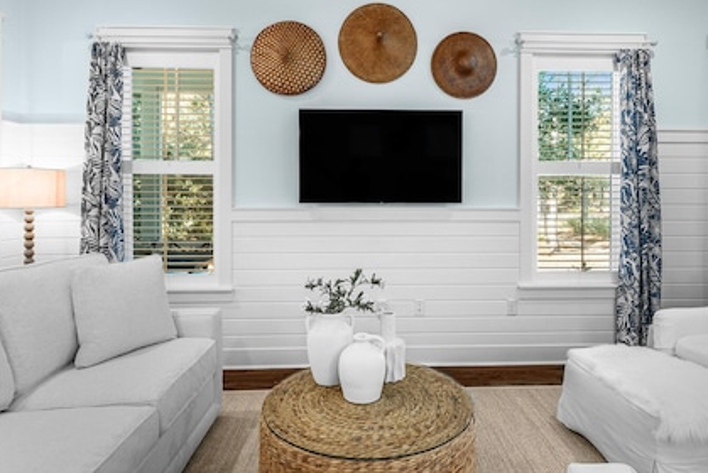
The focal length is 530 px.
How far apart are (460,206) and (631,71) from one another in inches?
57.9

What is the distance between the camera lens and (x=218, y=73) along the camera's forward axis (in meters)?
3.55

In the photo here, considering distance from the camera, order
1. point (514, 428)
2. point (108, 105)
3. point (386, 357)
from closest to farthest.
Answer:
point (386, 357)
point (514, 428)
point (108, 105)

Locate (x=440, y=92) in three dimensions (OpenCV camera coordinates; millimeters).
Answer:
(598, -1002, 3551)

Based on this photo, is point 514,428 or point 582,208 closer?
point 514,428

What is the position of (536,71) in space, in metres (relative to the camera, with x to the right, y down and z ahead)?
(1.28, -1.16, 3.55)

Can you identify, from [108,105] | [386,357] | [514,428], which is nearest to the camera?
[386,357]

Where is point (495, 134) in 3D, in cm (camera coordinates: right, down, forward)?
(99, -72, 359)

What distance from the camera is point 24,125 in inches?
142

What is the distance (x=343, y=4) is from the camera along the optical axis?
3.49 metres

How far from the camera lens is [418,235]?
362 centimetres

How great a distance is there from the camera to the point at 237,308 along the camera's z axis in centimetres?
367

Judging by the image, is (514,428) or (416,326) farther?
(416,326)

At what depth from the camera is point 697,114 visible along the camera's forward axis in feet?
11.8

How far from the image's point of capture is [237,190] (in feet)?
11.9

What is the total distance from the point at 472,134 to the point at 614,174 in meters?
1.07

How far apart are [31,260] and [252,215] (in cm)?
138

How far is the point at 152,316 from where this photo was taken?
265 centimetres

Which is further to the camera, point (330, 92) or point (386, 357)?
point (330, 92)

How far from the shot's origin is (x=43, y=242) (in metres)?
3.68

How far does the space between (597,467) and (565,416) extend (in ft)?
5.76

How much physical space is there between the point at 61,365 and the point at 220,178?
1.57 metres

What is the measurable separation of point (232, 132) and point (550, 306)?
2.49 m
